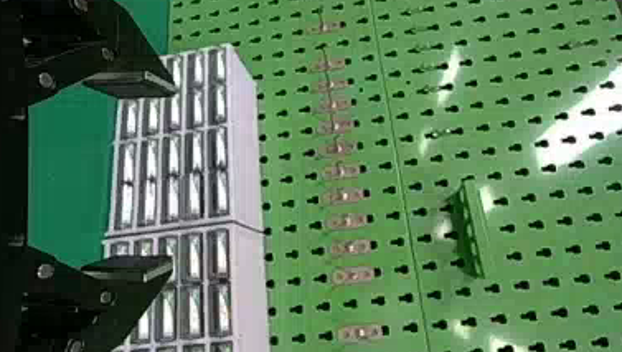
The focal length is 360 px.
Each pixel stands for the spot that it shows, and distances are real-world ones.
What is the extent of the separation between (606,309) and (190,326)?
0.664m

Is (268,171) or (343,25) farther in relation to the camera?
(343,25)

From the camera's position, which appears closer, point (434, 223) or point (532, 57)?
point (434, 223)

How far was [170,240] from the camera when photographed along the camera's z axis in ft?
1.851

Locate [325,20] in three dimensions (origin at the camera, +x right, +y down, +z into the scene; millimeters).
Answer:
(35, -357, 818)

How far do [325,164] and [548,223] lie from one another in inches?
16.65

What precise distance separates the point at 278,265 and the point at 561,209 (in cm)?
52.9

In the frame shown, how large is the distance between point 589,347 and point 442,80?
0.539 meters

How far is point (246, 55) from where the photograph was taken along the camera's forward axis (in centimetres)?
83.3

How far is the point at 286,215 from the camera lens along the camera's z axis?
70.7 centimetres

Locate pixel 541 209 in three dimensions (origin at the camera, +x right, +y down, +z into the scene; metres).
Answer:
(0.419, 0.060, 0.623)

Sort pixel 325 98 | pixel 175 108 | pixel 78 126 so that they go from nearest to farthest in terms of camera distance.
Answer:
pixel 78 126 → pixel 175 108 → pixel 325 98

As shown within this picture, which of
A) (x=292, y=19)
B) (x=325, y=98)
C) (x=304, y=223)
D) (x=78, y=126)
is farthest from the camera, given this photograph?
(x=292, y=19)

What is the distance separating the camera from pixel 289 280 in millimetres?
672

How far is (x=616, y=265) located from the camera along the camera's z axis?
1.892 feet

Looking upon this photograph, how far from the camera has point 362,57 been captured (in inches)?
30.52

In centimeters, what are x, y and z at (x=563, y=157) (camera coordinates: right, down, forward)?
(47.2, -3.4, 64.1)

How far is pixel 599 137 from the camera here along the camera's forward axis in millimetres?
651

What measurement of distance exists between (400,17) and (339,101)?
0.243 metres

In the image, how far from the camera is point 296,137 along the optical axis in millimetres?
750

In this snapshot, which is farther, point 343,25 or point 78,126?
point 343,25

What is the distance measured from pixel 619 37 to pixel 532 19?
0.584ft

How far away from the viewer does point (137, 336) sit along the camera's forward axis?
0.535 meters
